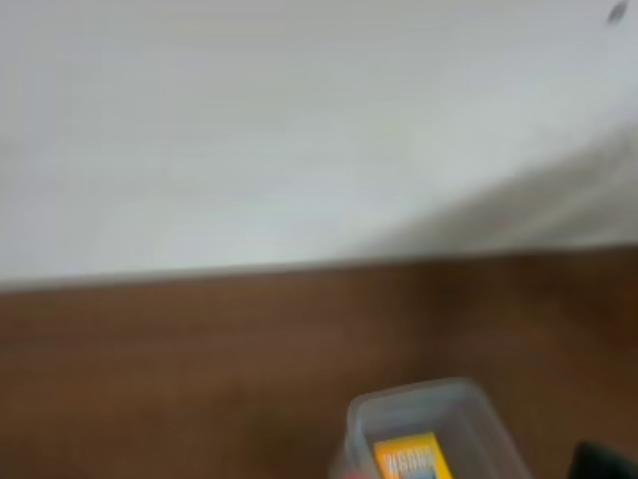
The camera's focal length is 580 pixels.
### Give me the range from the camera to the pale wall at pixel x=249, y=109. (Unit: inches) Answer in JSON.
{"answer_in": 19.7}

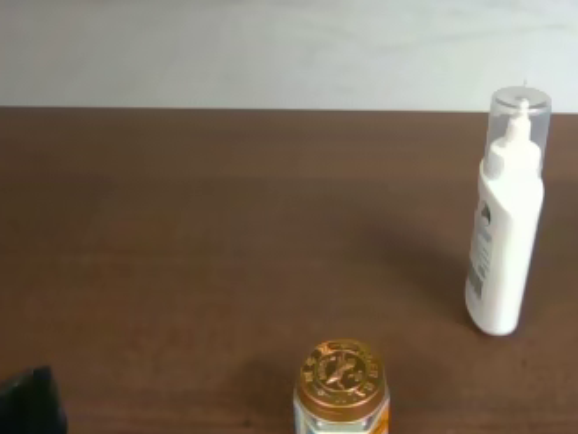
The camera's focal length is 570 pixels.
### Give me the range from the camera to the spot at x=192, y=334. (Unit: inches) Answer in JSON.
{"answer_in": 14.0}

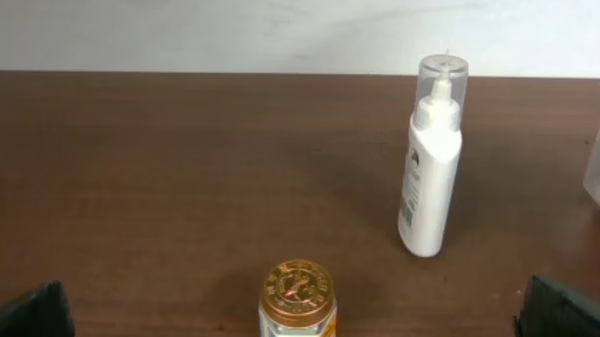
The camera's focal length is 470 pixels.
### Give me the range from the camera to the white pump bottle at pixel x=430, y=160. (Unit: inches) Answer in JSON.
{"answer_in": 11.7}

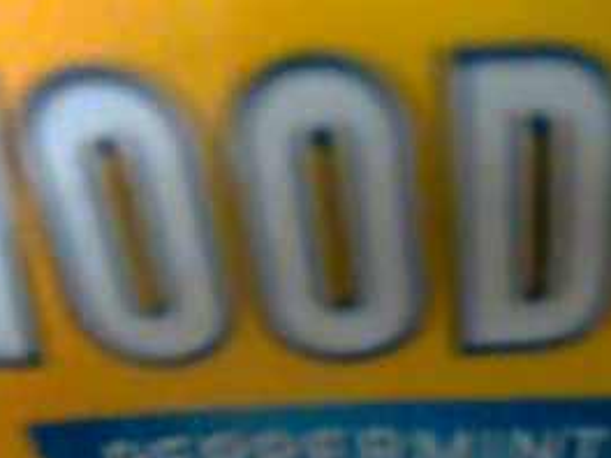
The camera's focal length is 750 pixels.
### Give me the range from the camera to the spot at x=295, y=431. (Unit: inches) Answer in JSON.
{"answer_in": 1.4}

